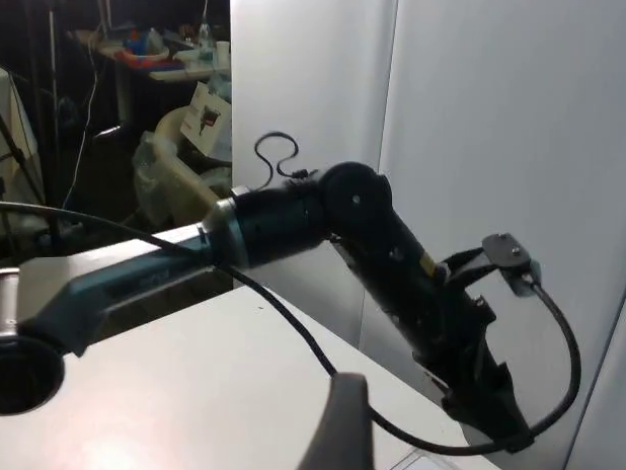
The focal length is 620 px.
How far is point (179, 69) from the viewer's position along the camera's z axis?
8.869 ft

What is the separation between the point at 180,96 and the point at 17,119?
2.382ft

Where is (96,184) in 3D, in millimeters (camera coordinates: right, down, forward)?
(-1152, -267, 3309)

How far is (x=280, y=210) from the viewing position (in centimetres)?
40.5

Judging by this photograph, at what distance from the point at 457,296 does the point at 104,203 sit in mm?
2937

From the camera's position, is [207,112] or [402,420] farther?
[207,112]

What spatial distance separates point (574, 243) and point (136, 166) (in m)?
1.79

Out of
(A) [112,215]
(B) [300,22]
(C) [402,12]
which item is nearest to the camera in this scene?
(C) [402,12]

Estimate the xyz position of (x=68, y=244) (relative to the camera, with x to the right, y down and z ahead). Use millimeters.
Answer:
(-1128, 45, 2860)

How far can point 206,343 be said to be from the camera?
102.3 cm

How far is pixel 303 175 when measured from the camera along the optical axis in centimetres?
43.2

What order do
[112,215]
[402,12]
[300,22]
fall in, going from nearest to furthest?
[402,12], [300,22], [112,215]

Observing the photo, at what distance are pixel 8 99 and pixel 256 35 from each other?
1546 millimetres

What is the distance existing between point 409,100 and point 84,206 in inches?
99.88

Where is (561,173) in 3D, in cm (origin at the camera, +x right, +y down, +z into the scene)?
(28.7, -7.1, 72.2)

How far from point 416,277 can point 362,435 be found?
356 millimetres

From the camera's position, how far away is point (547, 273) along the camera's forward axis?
772mm

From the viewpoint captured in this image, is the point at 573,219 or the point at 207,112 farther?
the point at 207,112

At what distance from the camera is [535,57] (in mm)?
710

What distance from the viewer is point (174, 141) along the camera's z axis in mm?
2237

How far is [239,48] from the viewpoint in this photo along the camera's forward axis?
1.12 metres

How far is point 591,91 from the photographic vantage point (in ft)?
2.21
